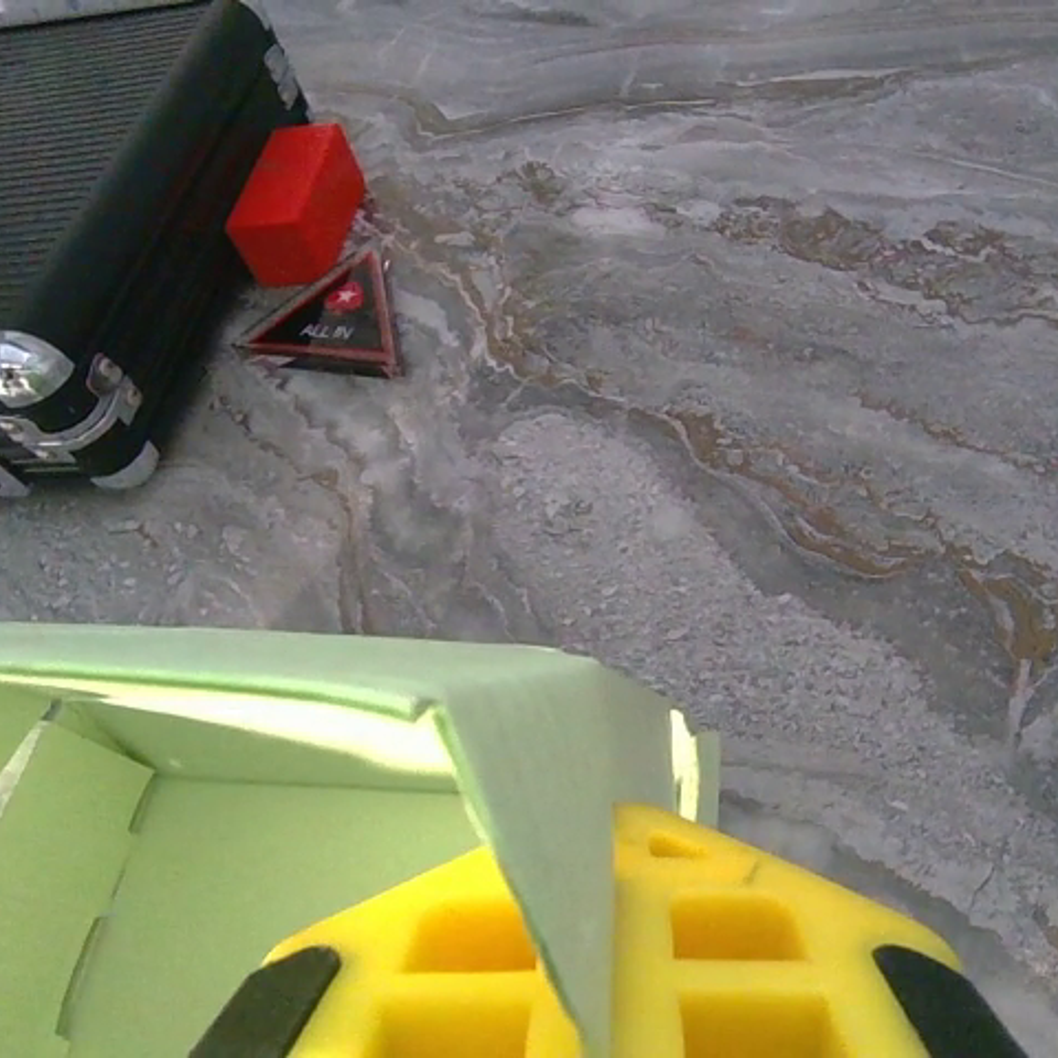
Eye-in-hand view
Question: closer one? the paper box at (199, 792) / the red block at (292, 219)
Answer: The paper box

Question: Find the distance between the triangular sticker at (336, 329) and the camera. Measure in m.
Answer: 0.303 meters

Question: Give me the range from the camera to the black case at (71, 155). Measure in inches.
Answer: 11.3 inches

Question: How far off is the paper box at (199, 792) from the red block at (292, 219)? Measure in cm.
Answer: 19.9 centimeters

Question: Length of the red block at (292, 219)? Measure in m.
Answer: 0.070 meters

